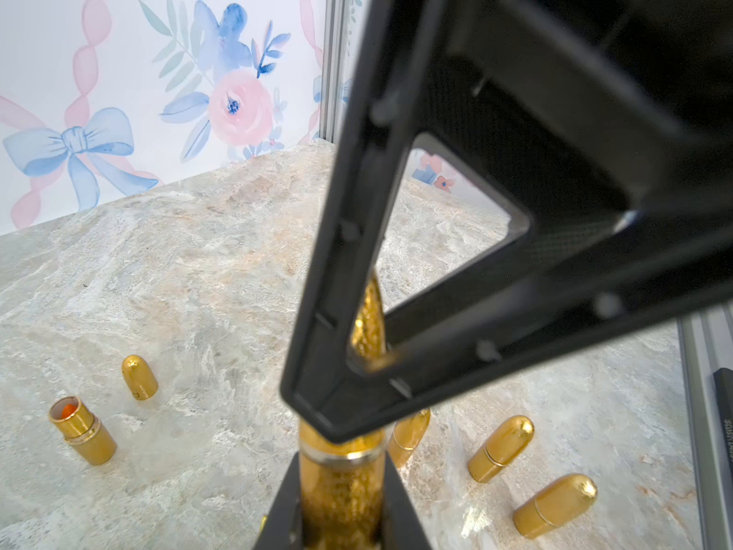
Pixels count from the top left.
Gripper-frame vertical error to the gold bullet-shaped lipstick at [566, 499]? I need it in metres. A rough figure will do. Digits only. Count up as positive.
-0.11

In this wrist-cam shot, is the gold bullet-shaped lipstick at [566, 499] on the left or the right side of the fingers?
right

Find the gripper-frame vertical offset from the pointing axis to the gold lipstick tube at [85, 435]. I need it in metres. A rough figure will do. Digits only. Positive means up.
-0.09

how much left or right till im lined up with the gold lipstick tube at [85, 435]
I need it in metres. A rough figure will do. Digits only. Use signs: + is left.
0.17

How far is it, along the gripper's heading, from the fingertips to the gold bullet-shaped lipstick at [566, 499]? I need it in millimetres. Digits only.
50

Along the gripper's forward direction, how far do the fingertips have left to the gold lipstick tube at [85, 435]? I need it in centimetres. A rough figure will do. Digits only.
8

